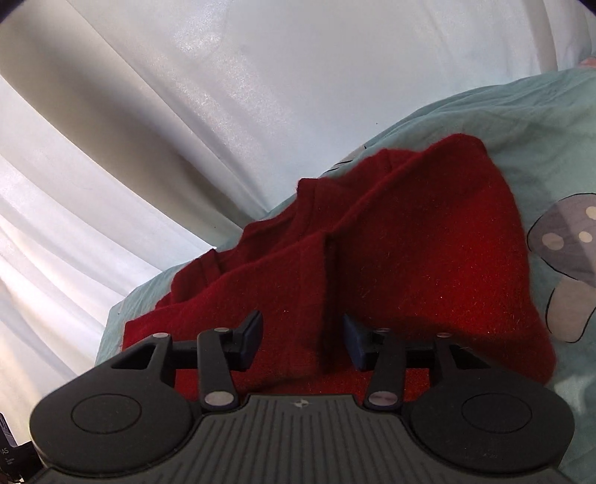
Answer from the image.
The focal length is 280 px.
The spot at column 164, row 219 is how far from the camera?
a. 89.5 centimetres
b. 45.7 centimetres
b.
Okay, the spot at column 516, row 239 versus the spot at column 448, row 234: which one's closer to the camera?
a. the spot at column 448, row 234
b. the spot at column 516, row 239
b.
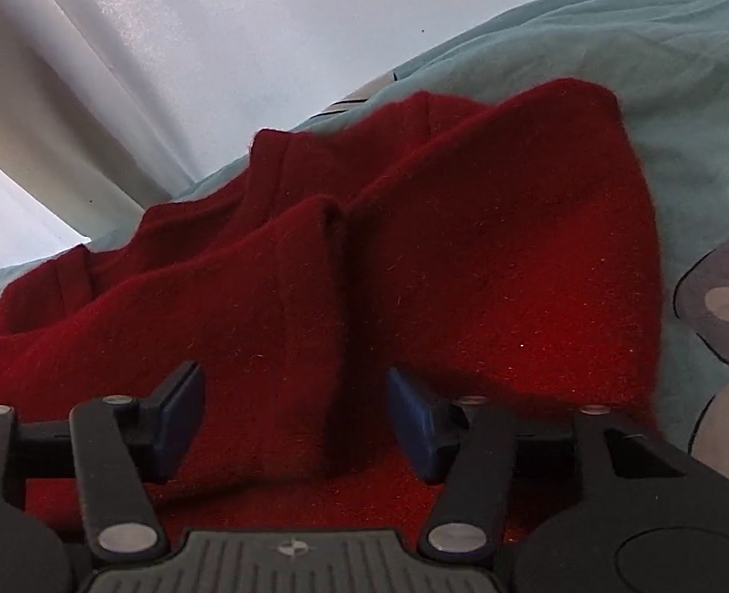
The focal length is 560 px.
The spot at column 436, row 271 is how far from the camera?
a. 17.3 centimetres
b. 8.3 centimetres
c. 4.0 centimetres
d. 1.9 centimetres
a.
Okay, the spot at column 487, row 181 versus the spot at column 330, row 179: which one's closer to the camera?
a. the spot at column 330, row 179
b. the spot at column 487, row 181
b.
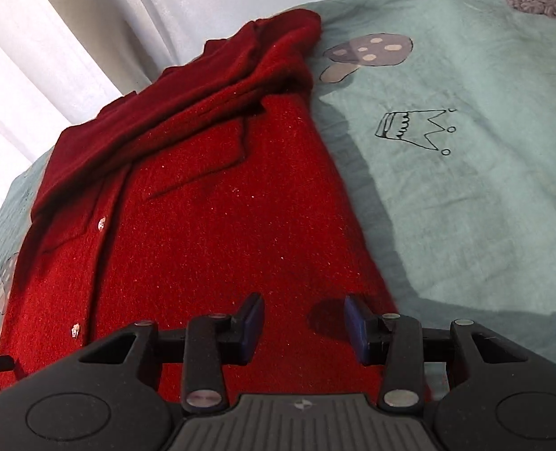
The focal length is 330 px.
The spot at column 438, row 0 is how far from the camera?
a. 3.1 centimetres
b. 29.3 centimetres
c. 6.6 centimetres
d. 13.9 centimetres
b.
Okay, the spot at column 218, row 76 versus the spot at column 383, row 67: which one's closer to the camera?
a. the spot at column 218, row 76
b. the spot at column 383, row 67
b.
